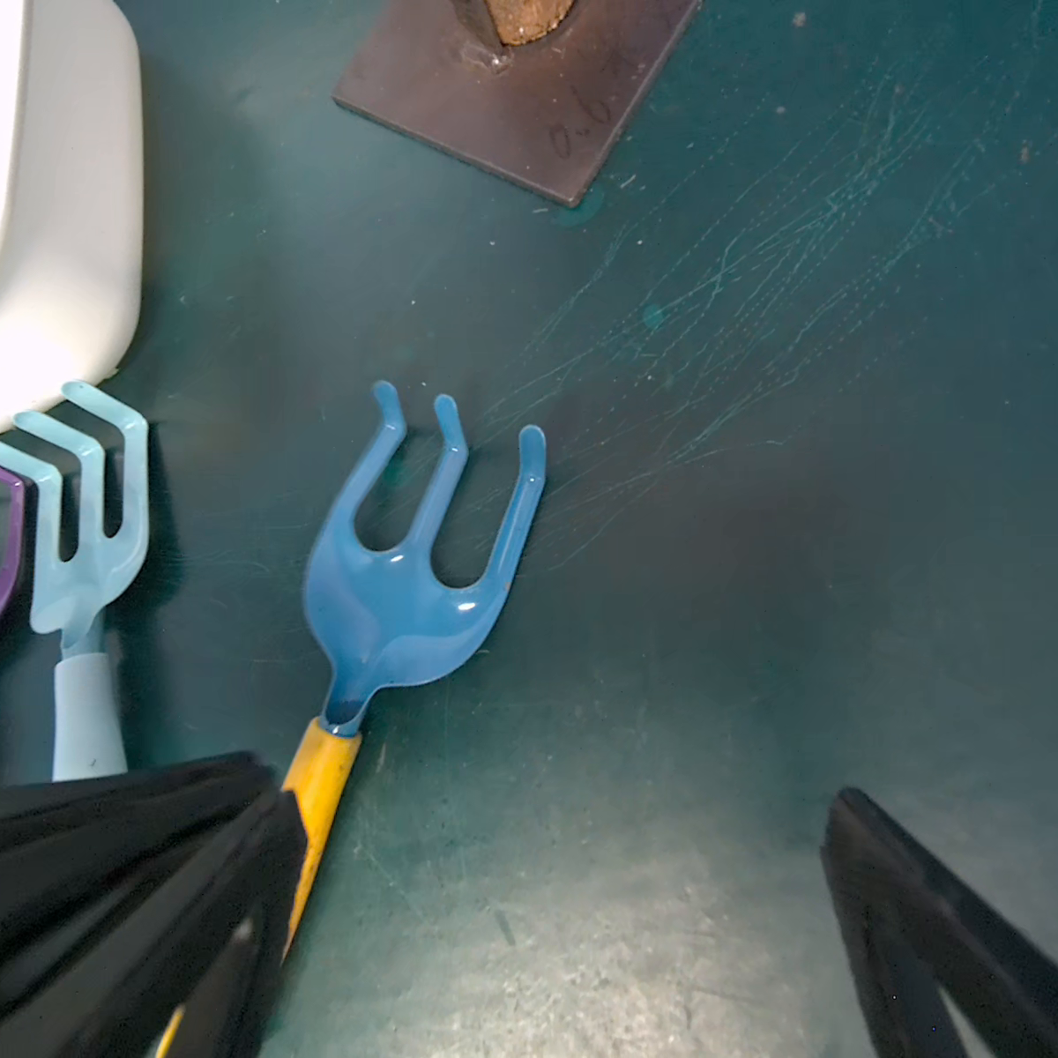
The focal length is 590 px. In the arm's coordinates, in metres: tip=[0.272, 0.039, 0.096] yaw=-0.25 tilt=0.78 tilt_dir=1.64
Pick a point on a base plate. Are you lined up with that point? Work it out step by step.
Base plate: at (530, 108)
Where the gripper would land if it went straight down: (640, 771)
Error right in the picture ≈ -0.036 m
Error up in the picture ≈ 0.238 m
Picture right, in the arm's axes = (cos(yaw), sin(yaw)) = (cos(-0.25), sin(-0.25)) = (0.969, -0.247)
Picture up, in the arm's axes = (-sin(yaw), cos(yaw)) = (0.247, 0.969)
Move = error right * picture right + error up * picture up = -0.036 * (0.969, -0.247) + 0.238 * (0.247, 0.969) = (0.024, 0.240) m
Goal = tip + move = (0.272, 0.039) + (0.024, 0.240) = (0.296, 0.279) m
Distance to move = sqrt(0.024^2 + 0.240^2) = 0.241 m
Lined up (within 0.02 m)? 0.241 >= 0.02, so no
